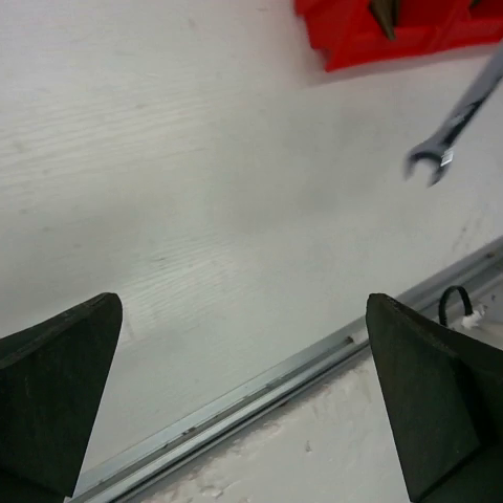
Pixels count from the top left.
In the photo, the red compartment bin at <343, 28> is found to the right of the gripper.
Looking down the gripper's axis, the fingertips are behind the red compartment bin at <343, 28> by 0.23 meters.
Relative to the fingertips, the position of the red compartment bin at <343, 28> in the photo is higher.
